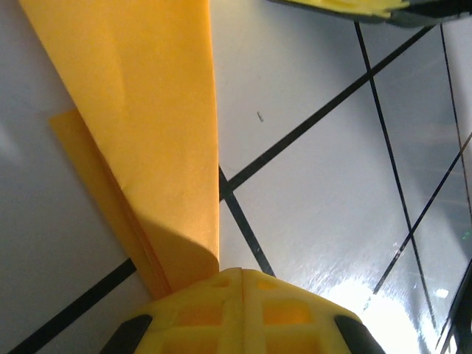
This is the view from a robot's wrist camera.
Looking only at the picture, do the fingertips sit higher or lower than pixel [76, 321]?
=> higher
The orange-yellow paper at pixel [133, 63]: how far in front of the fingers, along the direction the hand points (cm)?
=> roughly 0.7 cm
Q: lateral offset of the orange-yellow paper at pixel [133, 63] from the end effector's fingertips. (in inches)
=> left: 1.0 in
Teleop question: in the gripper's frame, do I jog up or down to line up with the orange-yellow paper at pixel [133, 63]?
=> up
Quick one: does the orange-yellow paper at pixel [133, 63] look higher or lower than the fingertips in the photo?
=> higher
